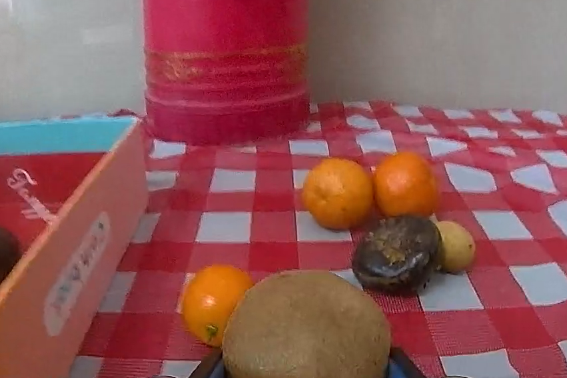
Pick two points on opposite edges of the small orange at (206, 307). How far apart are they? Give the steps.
Physical span ~ 2.9 cm
Endpoints: (192, 335), (230, 265)
Span in pixels = sqrt((230 - 192)**2 + (335 - 265)**2) = 80 px
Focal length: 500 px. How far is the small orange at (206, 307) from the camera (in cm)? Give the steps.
Distance from the camera = focal length * physical span / span in pixels = 500 * 2.9 / 80 = 18.1 cm
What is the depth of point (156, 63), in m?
0.35
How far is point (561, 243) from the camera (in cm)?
25.0
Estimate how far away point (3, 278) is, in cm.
19.9
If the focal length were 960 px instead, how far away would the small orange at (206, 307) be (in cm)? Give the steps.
Distance from the camera = focal length * physical span / span in pixels = 960 * 2.9 / 80 = 34.8 cm
